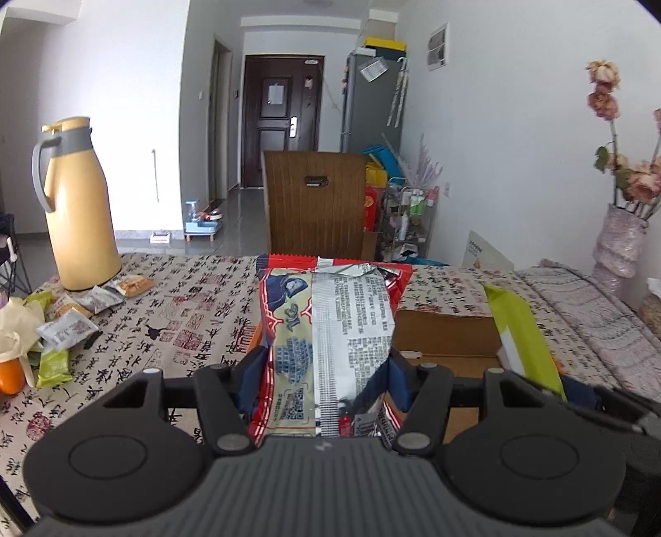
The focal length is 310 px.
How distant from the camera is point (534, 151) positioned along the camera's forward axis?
3.008ft

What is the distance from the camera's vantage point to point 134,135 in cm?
207.5

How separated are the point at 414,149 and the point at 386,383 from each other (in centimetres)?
251.6

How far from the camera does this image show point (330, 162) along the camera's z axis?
1.07 m

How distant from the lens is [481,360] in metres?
0.36

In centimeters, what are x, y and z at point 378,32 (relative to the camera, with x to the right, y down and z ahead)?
(59.9, -273.3, 263.1)

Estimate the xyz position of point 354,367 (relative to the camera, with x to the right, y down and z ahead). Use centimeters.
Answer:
(1.2, 3.7, 12.3)

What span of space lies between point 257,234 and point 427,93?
189.3 centimetres

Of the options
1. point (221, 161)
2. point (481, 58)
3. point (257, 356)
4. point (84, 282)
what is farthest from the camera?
point (221, 161)

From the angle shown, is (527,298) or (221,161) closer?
(527,298)

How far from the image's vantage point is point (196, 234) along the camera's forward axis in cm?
254.7

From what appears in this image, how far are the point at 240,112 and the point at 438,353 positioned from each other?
14.799 feet

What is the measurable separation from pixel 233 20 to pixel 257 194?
2497 mm

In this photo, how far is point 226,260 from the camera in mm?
581

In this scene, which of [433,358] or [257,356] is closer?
[257,356]

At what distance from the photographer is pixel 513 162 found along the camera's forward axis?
41.95 inches

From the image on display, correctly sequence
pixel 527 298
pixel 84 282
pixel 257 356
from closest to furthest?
pixel 257 356 → pixel 84 282 → pixel 527 298

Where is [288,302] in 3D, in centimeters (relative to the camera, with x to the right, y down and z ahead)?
(-1.6, 1.1, 13.9)

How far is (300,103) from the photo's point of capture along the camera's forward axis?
3932mm

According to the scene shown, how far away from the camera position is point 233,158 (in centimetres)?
379.9

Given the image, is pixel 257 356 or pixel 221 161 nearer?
pixel 257 356

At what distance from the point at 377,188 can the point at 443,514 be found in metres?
2.58

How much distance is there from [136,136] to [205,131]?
0.85 metres
